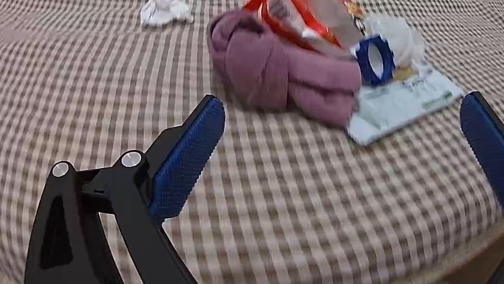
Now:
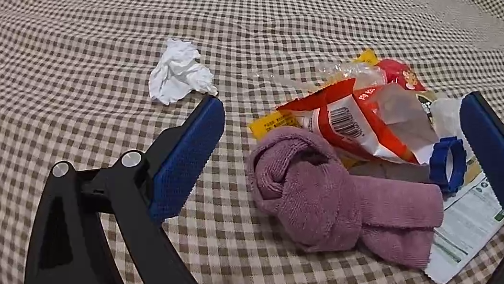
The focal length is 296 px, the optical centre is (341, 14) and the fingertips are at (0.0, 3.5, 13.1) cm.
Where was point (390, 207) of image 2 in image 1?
[313, 69]
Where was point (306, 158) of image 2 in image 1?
[247, 28]
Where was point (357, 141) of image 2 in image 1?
[289, 24]
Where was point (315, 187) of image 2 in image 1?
[251, 42]
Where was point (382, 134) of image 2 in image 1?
[310, 22]
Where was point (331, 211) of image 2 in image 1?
[262, 58]
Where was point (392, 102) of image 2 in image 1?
[323, 7]
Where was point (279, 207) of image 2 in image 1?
[225, 56]
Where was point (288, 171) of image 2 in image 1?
[233, 35]
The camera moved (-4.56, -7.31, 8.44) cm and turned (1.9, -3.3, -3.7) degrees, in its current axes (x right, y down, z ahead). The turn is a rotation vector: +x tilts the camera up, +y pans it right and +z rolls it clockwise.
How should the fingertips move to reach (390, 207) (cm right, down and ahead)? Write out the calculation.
Same point in image 1: (313, 69)
Lens distortion: too large to triangulate
Depth ≈ 16.1 cm
Right of the camera ≈ 3.2 cm
Down from the camera ≈ 12.6 cm
Offset = (right, down, depth) - fingertips = (3.2, 12.6, 16.1) - (0.0, 3.5, 13.1) = (3.2, 9.1, 3.0) cm
Between the fingers? no
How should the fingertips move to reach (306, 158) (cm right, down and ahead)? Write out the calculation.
Same point in image 1: (247, 28)
Lens distortion: too large to triangulate
Depth ≈ 16.6 cm
Right of the camera ≈ -2.1 cm
Down from the camera ≈ 8.8 cm
Offset = (right, down, depth) - fingertips = (-2.1, 8.8, 16.6) - (0.0, 3.5, 13.1) = (-2.1, 5.3, 3.5) cm
Between the fingers? no
